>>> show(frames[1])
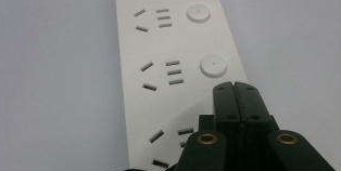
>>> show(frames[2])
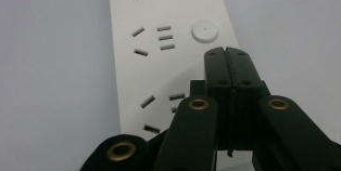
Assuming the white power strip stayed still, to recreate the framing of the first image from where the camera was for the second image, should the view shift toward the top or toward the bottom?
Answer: toward the top
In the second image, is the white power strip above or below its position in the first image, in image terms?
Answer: above
